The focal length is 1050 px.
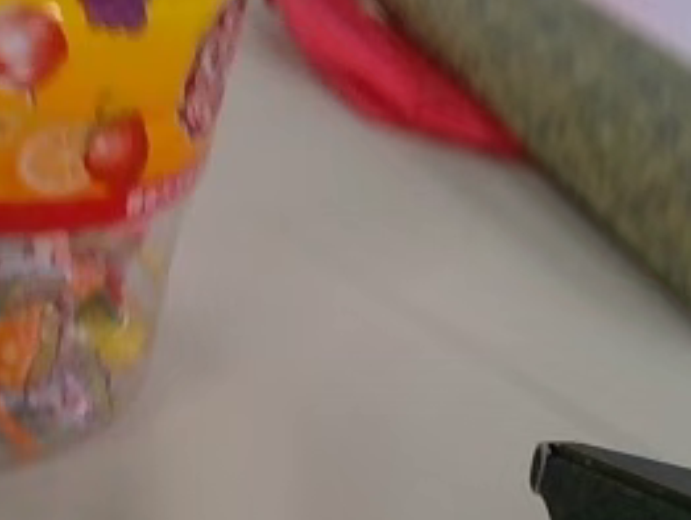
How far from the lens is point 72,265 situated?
0.238 m

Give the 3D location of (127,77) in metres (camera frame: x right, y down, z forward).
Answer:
(-0.046, -0.038, 0.219)

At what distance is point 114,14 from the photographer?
0.209m

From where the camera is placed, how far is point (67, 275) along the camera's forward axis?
240 mm

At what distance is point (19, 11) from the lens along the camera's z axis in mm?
198

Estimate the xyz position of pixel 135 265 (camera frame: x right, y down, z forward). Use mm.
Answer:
(-52, 1, 256)

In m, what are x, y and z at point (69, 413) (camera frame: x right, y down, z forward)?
(-0.071, 0.038, 0.260)

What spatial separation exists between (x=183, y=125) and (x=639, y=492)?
0.173 meters

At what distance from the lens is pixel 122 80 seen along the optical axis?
0.218 m

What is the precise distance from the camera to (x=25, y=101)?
0.682ft

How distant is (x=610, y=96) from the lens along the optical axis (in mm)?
478

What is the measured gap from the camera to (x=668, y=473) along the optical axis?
90 millimetres

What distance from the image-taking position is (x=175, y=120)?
23.8 cm
